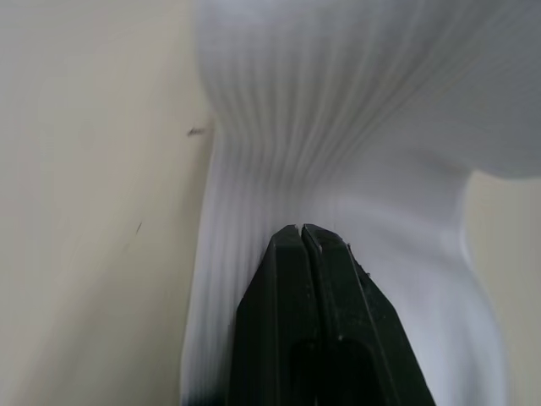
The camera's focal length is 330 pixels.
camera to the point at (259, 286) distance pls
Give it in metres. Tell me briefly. Roughly 0.067 m from the viewpoint.
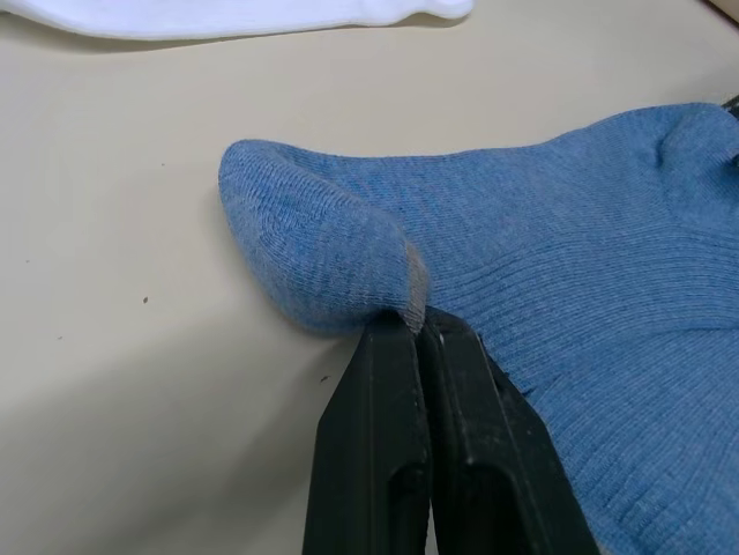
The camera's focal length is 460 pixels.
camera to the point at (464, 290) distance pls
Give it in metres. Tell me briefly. Roughly 0.107 m from the viewpoint.
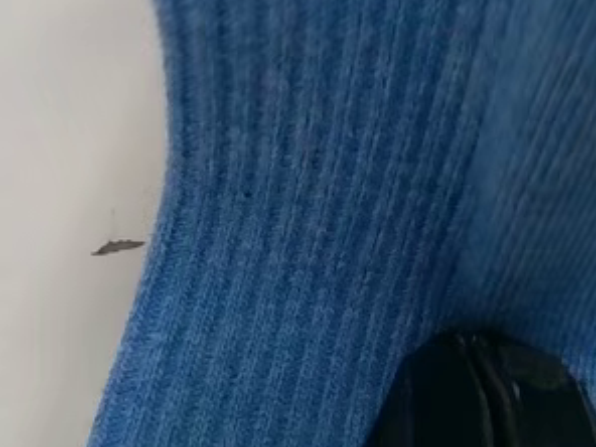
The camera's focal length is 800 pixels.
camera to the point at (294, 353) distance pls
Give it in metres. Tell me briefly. Roughly 0.088 m from the viewpoint.
